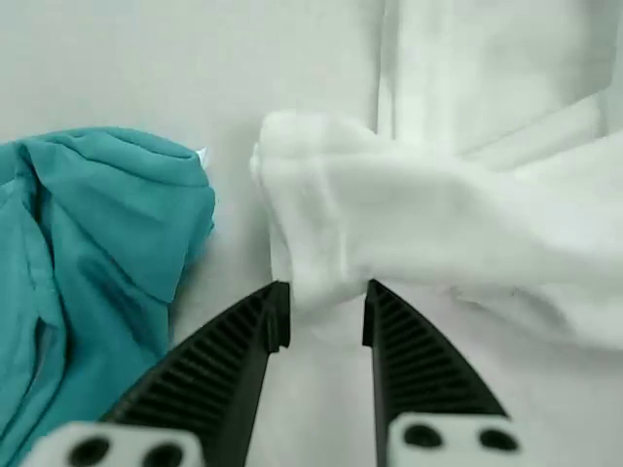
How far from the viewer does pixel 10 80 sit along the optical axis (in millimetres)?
199

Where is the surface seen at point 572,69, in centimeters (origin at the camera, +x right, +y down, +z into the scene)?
(8.6, -5.4, 14.5)

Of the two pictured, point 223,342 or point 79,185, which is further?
point 79,185

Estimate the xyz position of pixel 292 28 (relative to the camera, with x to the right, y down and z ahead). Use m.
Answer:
(-0.007, -0.077, 0.167)

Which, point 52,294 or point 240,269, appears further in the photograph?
point 240,269

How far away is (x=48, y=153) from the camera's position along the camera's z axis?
6.12 inches

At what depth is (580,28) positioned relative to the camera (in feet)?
0.47

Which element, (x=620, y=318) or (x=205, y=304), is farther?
(x=205, y=304)

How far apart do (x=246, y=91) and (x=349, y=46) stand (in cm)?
4.3

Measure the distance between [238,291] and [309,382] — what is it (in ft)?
0.15

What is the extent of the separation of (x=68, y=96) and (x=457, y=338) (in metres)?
0.19

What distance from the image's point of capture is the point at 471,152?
0.15m

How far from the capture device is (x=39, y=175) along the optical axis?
0.499 feet

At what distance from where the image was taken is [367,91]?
162 mm

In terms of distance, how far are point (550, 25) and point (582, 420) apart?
13.4cm

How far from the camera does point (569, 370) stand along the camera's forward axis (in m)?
0.15

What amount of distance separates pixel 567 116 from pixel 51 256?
0.18 m

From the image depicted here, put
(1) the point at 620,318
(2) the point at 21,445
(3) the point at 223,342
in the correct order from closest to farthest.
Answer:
(3) the point at 223,342
(1) the point at 620,318
(2) the point at 21,445

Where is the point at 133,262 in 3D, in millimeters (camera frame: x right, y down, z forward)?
(-59, 10, 148)

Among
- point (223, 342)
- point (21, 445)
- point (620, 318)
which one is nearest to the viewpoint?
point (223, 342)

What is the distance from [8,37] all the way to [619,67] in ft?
0.81

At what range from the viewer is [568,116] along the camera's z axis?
0.14 m

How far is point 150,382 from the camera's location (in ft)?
0.29
